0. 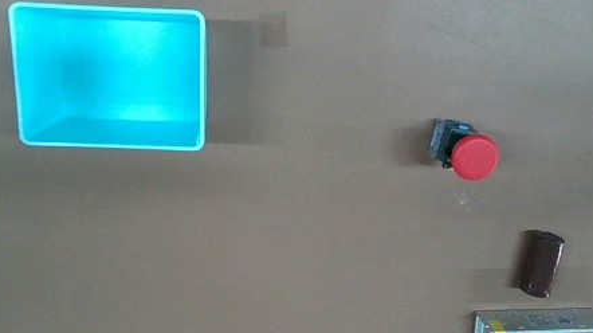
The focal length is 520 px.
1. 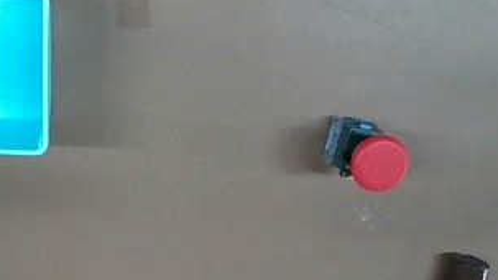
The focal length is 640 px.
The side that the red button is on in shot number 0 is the right.
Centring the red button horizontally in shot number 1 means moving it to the left.
